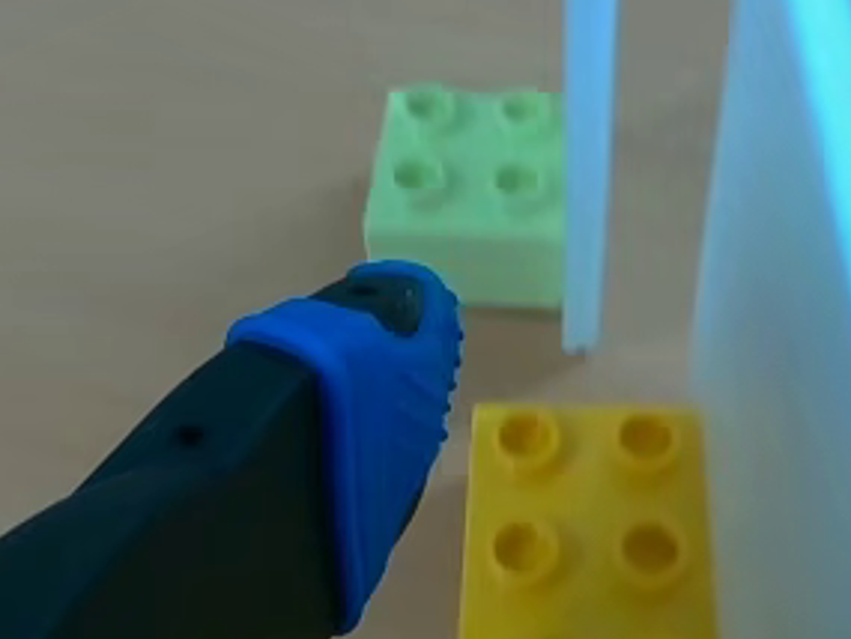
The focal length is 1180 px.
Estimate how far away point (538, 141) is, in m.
0.19
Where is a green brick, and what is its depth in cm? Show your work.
Pixel: (467, 174)
Endpoints: (464, 94), (464, 300)
Apparent size = 300 − 94 = 206 px
Real size ≈ 3.4 cm
Depth = focal length × real size / apparent size = 1180 × 3.4 / 206 = 19.5 cm
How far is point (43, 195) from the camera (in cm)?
20.8
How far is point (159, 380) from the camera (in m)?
0.19
